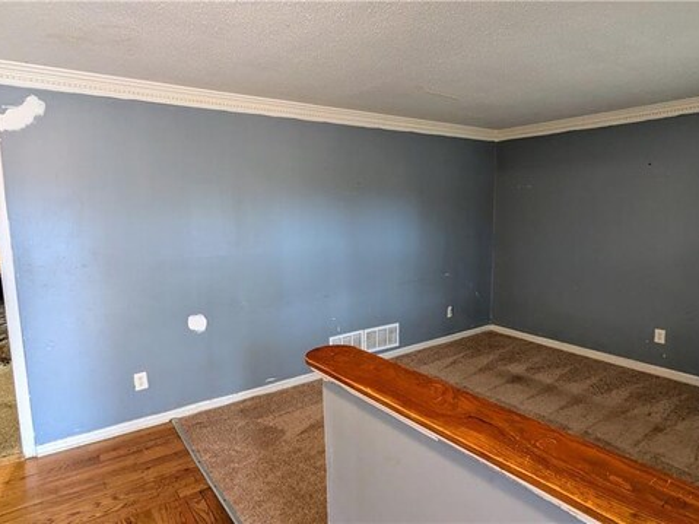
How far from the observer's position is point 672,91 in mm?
2776

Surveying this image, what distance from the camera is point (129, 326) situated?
272 centimetres

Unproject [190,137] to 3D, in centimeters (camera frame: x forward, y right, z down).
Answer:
(279, -103, -81)

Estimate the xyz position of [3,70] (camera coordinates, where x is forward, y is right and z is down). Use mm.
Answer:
(2219, -1767, -980)

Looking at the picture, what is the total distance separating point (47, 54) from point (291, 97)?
1.35 meters

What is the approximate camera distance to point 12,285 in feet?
7.74

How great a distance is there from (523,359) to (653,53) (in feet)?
8.50

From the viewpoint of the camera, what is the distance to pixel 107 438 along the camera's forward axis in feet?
8.81

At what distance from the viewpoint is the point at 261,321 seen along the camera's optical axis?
3214mm

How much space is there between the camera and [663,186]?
3298 millimetres

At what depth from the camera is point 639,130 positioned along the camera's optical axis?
3.38m

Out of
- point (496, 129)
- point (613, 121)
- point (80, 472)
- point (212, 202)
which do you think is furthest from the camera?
point (496, 129)

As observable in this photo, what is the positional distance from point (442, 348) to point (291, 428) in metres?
1.93

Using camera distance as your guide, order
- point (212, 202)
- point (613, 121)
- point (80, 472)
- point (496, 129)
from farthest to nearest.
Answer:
point (496, 129), point (613, 121), point (212, 202), point (80, 472)

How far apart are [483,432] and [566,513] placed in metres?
0.21

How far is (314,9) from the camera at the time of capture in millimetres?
1584

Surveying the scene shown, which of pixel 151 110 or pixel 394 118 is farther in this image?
pixel 394 118

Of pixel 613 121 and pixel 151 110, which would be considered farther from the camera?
pixel 613 121

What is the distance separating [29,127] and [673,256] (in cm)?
443

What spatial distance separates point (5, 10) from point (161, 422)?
92.8 inches

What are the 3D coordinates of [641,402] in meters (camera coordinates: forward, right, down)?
(2.98, 2.08, 1.00)

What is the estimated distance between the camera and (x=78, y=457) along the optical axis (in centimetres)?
250

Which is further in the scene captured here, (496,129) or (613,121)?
(496,129)
